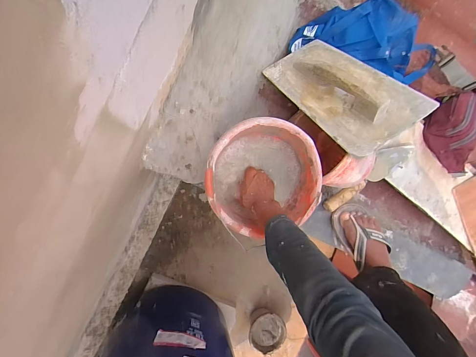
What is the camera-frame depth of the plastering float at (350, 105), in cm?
64.2
